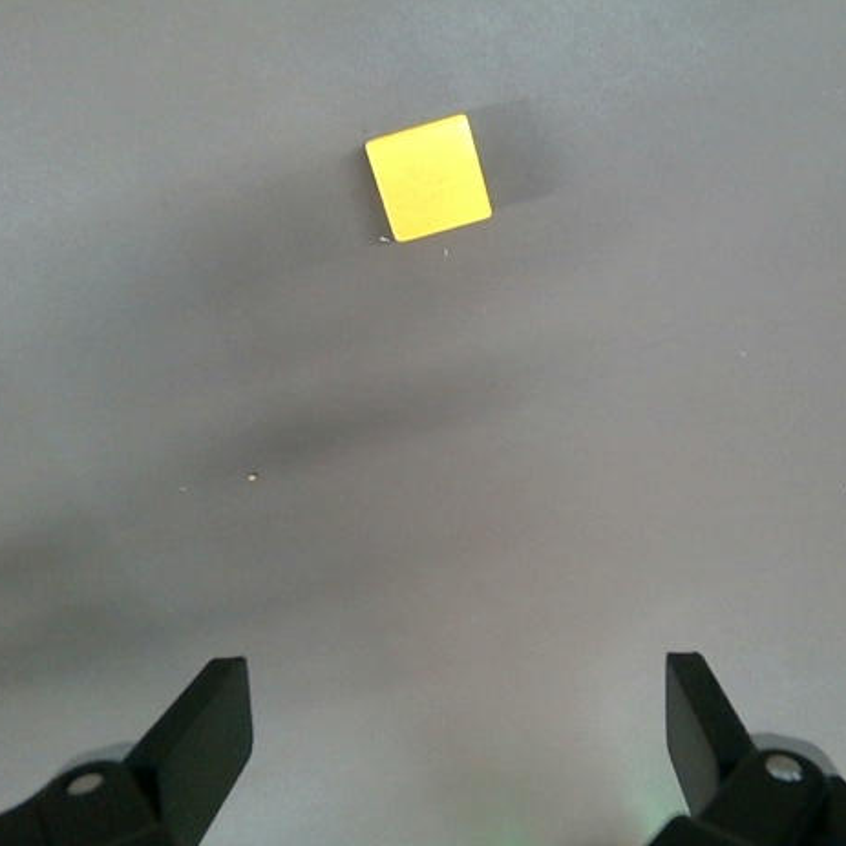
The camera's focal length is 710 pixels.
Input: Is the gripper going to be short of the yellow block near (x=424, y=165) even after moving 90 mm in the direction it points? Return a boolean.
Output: true
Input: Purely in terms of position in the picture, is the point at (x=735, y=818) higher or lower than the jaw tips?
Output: In the picture, the point at (x=735, y=818) appears lower than the jaw tips.
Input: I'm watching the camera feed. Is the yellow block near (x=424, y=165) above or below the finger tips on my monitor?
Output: The yellow block near (x=424, y=165) appears above the finger tips in the camera image.
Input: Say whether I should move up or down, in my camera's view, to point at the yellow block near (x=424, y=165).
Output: Up, in its own frame.
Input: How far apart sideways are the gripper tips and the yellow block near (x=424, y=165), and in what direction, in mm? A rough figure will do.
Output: Close to 26 mm to the left.
